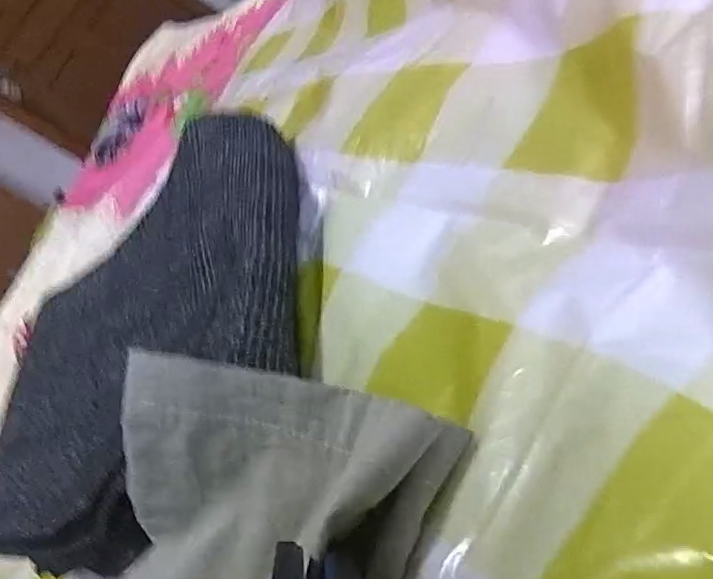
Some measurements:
(1) What depth would a depth sensor at the camera report for the hem at column 282, row 423? In mm, please. A rough figure will do. Digits only. If something is missing from the image, reply "unknown".
Solution: 169
